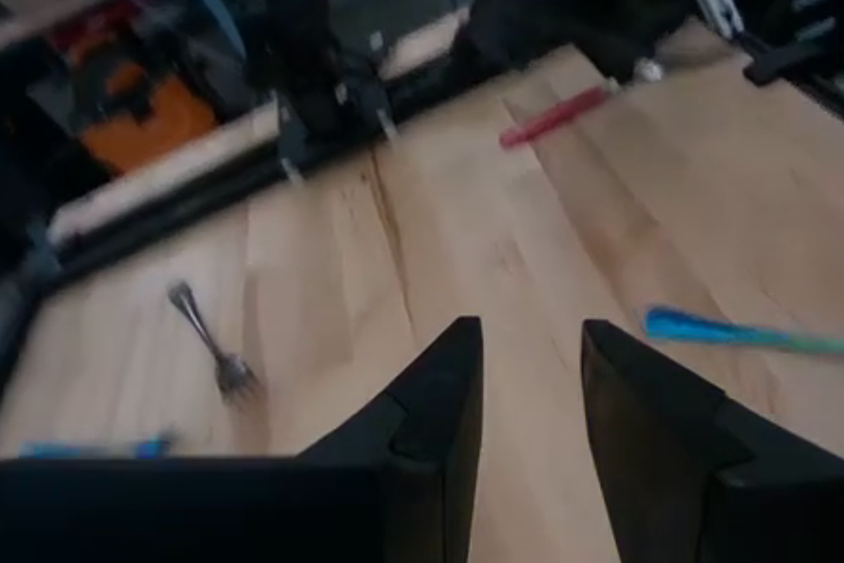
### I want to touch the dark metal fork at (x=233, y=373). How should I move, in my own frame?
The move is 20.6 cm left, 19.2 cm down and 30.1 cm forward.

